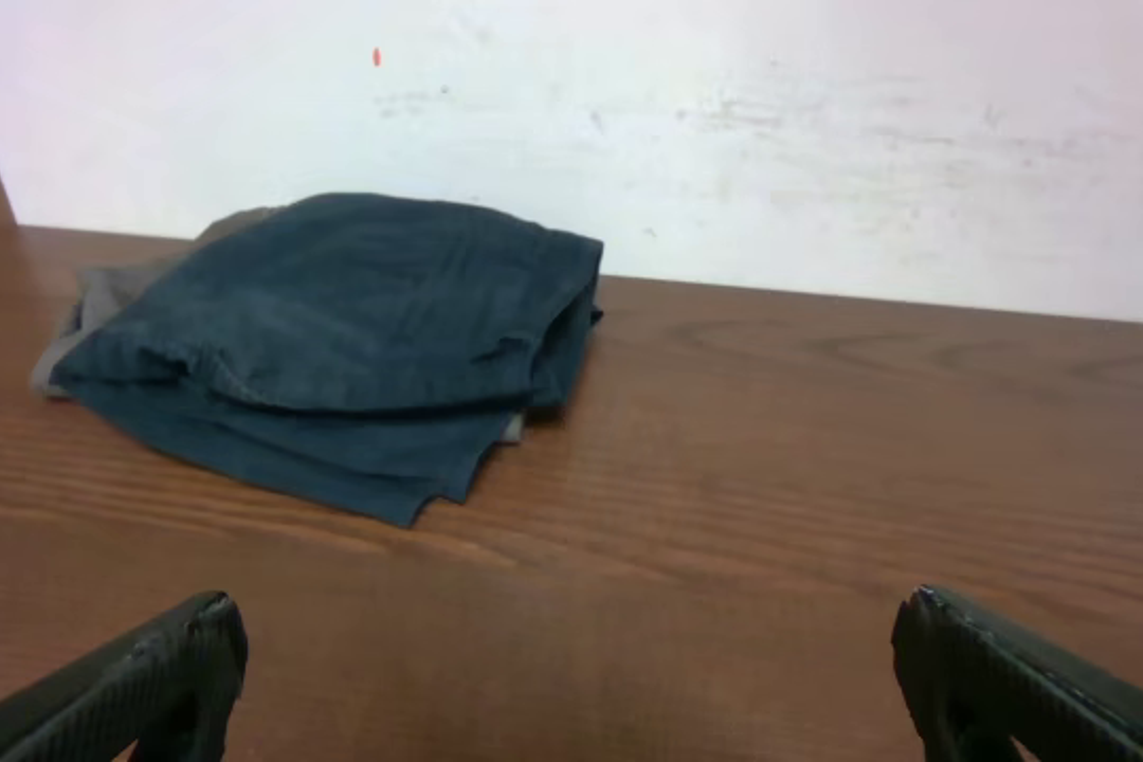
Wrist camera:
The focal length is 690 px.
How wide does the cloth at (324, 363) measure? In mm, please. Reply in plain English.

I'd put it at 242 mm.

How much distance separates the camera from the cloth at (324, 363)? In mm, please. Reply in plain English.

361 mm.

